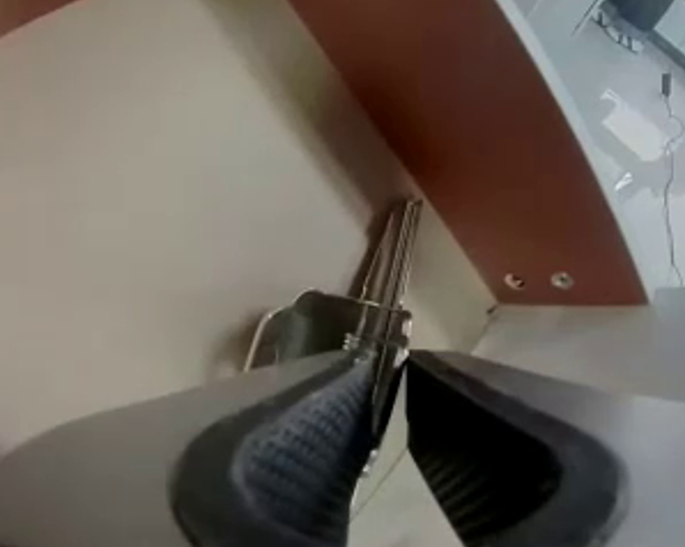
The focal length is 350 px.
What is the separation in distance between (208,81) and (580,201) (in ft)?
0.59

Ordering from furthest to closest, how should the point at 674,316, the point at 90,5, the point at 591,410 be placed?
1. the point at 674,316
2. the point at 90,5
3. the point at 591,410

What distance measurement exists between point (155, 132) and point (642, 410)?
18.0cm

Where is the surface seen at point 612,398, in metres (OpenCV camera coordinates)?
(0.060, 0.033, 0.067)

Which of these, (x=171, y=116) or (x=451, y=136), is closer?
(x=171, y=116)

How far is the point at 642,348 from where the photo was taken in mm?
141

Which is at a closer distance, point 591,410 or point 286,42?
point 591,410

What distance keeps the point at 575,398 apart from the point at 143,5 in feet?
0.69

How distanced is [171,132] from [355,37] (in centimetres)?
9.8

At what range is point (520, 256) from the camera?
0.18 meters

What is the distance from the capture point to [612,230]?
0.438ft

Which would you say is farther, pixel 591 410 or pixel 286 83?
pixel 286 83

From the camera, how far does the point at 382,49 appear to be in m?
0.14

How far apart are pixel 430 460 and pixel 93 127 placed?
0.556ft

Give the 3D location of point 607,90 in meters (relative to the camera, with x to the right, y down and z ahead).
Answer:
(1.242, -0.791, 1.168)

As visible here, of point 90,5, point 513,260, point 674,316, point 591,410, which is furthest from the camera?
point 513,260

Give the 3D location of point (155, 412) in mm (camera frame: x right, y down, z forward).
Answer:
(-43, 34, 78)

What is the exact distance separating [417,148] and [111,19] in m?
0.16

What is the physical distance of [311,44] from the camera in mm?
155

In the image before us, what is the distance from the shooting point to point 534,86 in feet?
0.36

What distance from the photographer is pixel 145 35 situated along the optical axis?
0.12 meters

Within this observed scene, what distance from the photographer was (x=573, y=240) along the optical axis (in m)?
0.15

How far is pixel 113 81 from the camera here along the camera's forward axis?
0.12 metres
